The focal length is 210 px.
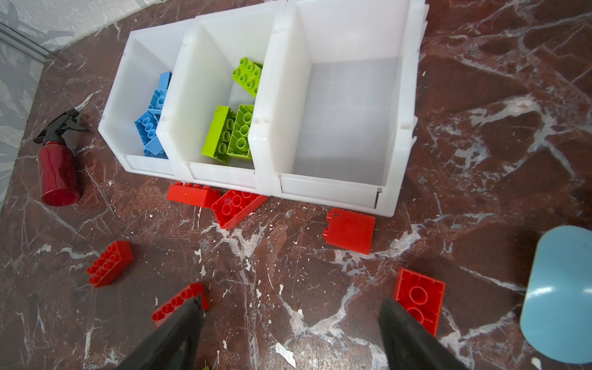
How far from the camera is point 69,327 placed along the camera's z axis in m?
0.32

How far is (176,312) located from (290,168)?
182mm

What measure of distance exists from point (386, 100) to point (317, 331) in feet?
0.78

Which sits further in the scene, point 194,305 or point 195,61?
point 195,61

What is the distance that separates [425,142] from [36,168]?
747 millimetres

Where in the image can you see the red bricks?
(351, 230)

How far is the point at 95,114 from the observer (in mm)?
419

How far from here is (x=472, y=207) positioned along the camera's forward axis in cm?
19.8

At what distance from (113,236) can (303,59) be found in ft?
1.24

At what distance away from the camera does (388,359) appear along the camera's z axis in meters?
0.09

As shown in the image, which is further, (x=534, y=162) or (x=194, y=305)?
(x=534, y=162)

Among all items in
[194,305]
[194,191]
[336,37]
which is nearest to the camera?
[194,305]

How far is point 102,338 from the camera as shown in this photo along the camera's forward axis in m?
0.30

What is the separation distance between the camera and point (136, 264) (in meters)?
0.30

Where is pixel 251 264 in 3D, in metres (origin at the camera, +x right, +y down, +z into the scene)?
(-0.054, 0.089, 0.250)

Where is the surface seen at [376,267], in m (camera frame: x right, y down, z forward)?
(0.078, 0.076, 0.211)

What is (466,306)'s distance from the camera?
7.26 inches

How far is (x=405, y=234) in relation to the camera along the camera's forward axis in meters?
0.21

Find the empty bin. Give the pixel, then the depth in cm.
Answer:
(330, 189), 19.8 cm
